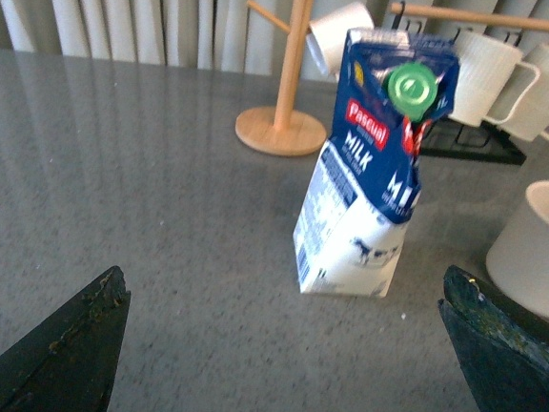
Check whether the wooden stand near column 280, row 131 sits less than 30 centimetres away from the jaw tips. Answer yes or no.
no

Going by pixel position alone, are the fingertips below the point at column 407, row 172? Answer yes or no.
yes

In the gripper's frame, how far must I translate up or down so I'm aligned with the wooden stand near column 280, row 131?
11.8 centimetres down

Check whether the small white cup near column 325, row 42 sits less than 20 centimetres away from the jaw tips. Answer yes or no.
no

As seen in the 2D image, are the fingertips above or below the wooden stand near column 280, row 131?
below

